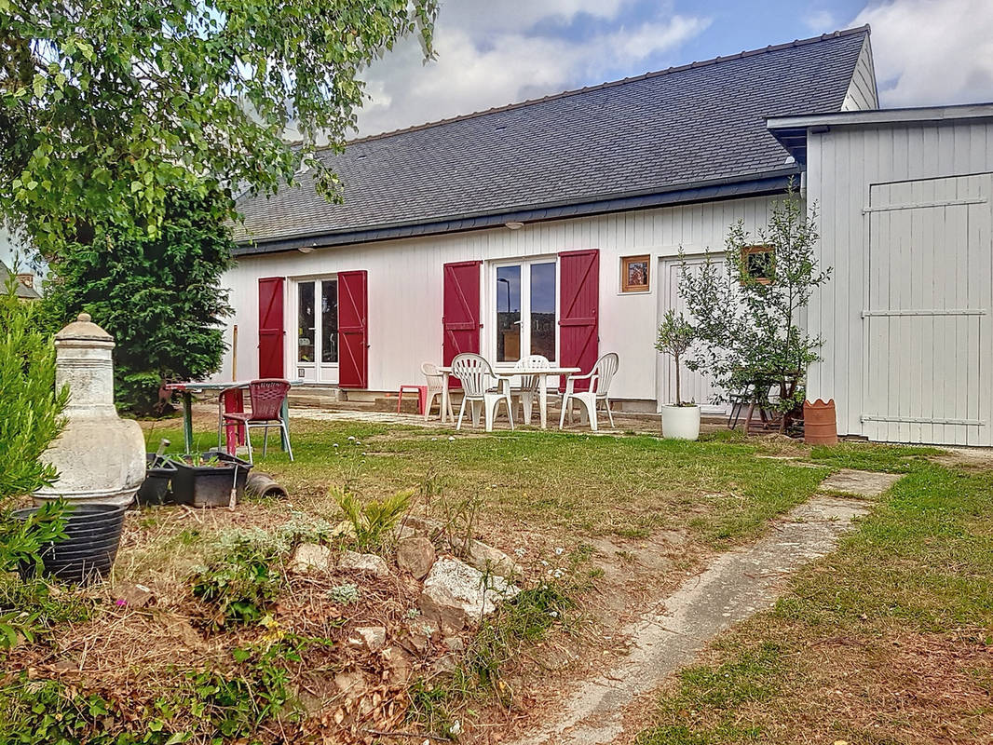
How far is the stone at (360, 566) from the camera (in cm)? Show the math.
Edges: (338, 558), (389, 569)
Actual span: about 18.6 cm
Span in the image = sqrt((389 - 338)^2 + (569 - 558)^2) = 52 px
Focal length: about 710 px
Distance = focal length * actual span / span in the image = 710 * 18.6 / 52 = 254.0 cm
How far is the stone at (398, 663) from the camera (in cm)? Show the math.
Edges: (396, 646), (396, 685)
Actual span: about 11.6 cm
Span in the image = 685 - 646 = 39 px
Distance = focal length * actual span / span in the image = 710 * 11.6 / 39 = 211.2 cm
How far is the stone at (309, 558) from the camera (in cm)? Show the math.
Edges: (291, 558), (330, 558)
Actual span: about 13.5 cm
Span in the image = 330 - 291 = 39 px
Distance = focal length * actual span / span in the image = 710 * 13.5 / 39 = 245.8 cm
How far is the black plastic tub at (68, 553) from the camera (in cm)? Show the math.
Edges: (13, 516), (124, 516)
Actual span: about 34.8 cm
Span in the image = 124 - 13 = 111 px
Distance = focal length * actual span / span in the image = 710 * 34.8 / 111 = 222.6 cm
